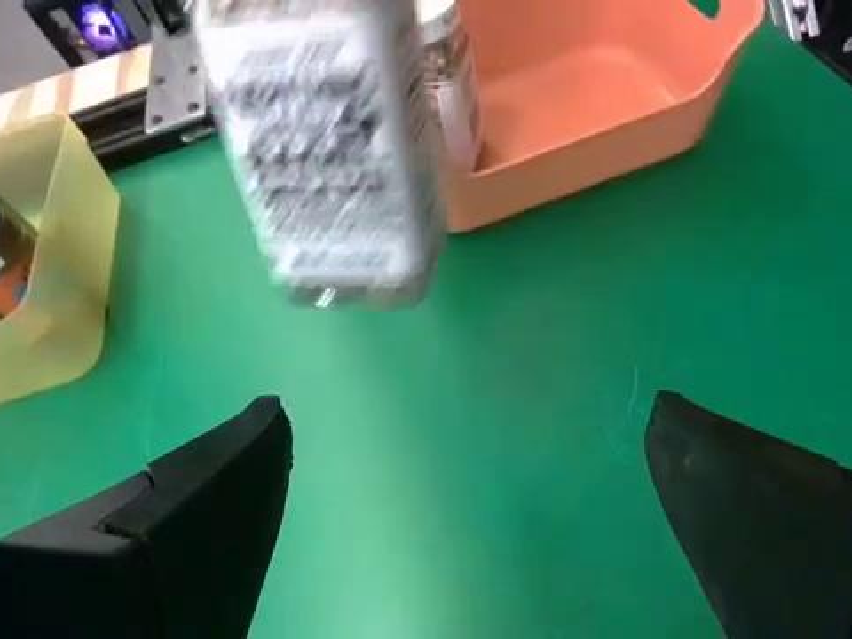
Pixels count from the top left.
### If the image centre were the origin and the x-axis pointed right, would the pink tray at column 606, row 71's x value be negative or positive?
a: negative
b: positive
b

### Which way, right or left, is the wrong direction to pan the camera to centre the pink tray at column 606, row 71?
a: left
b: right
a

